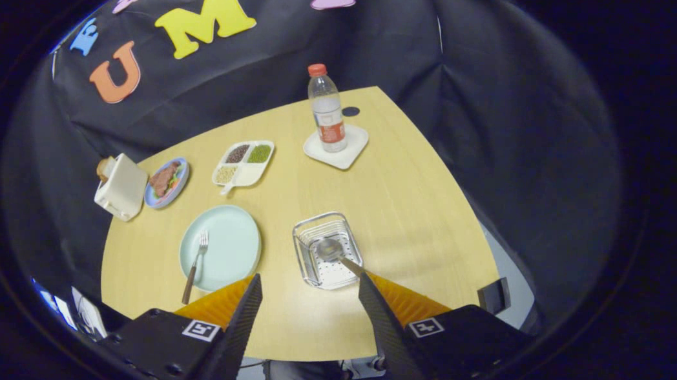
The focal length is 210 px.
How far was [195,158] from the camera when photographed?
1.896 feet

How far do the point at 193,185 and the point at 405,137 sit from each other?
1.993 feet

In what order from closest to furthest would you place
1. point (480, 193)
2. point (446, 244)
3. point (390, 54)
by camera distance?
point (446, 244) → point (390, 54) → point (480, 193)

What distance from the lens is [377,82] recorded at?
790mm

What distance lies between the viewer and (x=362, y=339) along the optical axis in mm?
241

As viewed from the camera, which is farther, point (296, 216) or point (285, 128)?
point (285, 128)

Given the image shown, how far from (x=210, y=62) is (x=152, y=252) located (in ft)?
2.592

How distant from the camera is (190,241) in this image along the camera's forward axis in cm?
36.4

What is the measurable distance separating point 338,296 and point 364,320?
66 millimetres

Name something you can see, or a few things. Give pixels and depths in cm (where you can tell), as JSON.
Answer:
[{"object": "divided snack tray", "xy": [243, 164], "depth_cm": 49.7}, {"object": "wire cutlery holder", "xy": [327, 251]}, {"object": "water bottle", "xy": [327, 109]}, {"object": "wooden table", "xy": [412, 190], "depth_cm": 40.6}, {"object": "pale green plate", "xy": [221, 246], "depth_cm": 36.7}]

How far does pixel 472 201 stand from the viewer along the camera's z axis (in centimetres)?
89.6

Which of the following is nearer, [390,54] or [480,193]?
[390,54]

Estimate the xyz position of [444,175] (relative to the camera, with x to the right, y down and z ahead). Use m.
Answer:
(0.236, -0.036, 0.417)

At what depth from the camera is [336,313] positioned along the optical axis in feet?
0.910

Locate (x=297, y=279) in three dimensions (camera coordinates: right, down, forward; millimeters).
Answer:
(-66, 177, 323)

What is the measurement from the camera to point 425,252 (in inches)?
12.78

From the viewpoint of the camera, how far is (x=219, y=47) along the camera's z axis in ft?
1.616

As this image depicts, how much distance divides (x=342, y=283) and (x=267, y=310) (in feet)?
0.479
